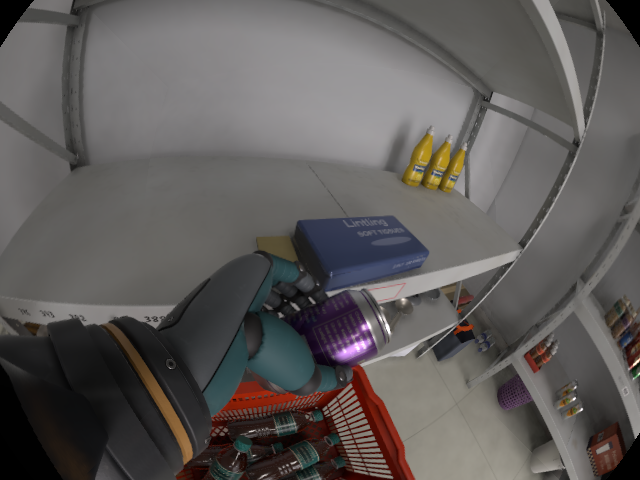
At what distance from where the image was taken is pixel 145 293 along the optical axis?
0.203 meters

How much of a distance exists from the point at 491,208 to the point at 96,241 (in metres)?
2.007

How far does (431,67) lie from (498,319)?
171.5 cm

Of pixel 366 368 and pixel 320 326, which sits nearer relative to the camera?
pixel 320 326

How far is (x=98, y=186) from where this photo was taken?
324 mm

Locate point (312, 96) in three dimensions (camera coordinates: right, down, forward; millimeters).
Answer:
(-22, -428, 577)

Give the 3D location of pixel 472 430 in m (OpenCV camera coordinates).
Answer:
(0.868, 1.085, 0.735)

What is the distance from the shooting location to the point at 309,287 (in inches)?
7.40

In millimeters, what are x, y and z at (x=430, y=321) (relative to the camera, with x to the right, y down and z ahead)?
(478, 353, 850)

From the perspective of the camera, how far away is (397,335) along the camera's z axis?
0.766 m

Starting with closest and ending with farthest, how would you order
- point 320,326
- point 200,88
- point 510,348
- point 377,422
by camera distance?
point 320,326 → point 377,422 → point 200,88 → point 510,348

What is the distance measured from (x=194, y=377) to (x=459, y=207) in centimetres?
87.9

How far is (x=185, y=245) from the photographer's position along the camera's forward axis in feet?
0.914

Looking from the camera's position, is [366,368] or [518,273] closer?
[366,368]

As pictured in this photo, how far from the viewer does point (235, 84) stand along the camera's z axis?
48.1 cm

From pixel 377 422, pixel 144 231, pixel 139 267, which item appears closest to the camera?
pixel 139 267

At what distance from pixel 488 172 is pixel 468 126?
1.698ft

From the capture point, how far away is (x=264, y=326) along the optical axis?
0.298 ft

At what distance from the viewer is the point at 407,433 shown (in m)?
0.749

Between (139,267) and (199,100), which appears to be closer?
(139,267)

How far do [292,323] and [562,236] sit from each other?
66.77 inches

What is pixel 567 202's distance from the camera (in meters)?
0.775

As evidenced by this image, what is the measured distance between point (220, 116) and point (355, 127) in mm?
433
